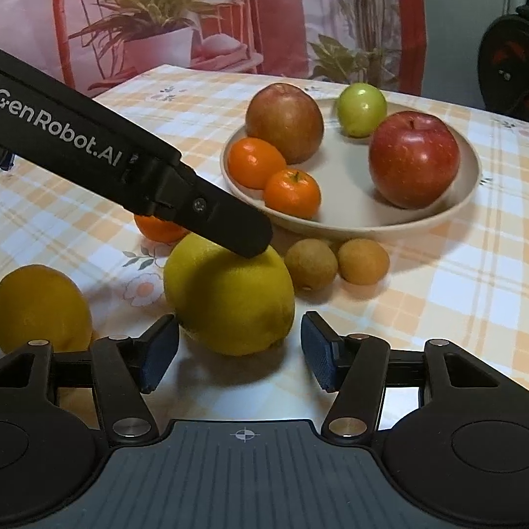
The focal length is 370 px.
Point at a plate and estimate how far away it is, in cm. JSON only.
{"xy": [461, 198], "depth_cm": 20.0}
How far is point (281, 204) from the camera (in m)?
0.22
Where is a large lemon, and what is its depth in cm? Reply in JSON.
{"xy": [229, 294], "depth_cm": 12.9}
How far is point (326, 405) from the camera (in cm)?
14.6
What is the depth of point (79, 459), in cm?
4.6
